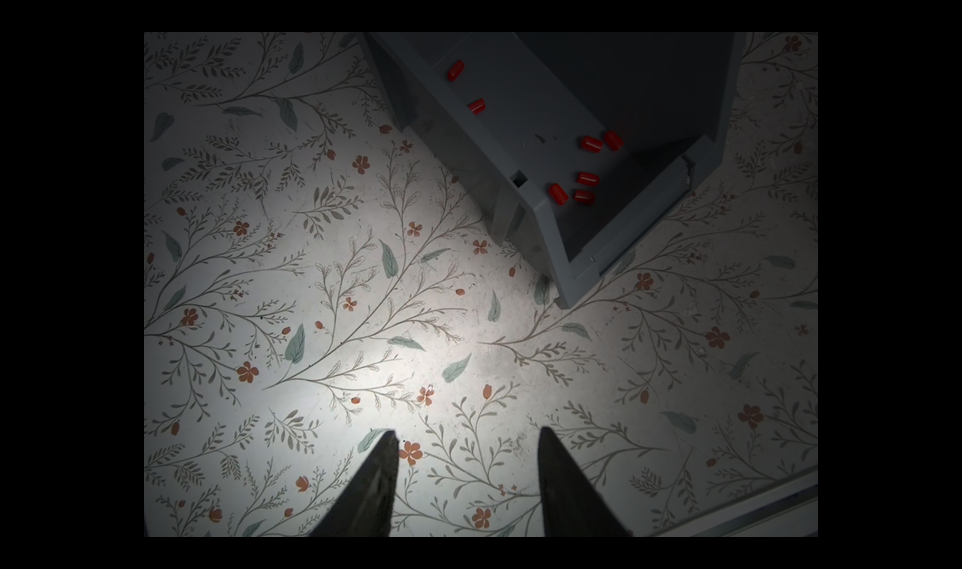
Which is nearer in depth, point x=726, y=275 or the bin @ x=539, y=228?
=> the bin @ x=539, y=228
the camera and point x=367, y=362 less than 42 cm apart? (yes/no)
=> yes
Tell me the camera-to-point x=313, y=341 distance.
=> 24.9 cm
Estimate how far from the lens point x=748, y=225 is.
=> 26.6 cm
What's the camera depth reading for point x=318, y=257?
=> 25.5 cm
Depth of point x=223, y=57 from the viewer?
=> 27.1 cm
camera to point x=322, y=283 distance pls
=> 25.3 cm
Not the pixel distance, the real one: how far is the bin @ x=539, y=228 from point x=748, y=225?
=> 23.3 cm
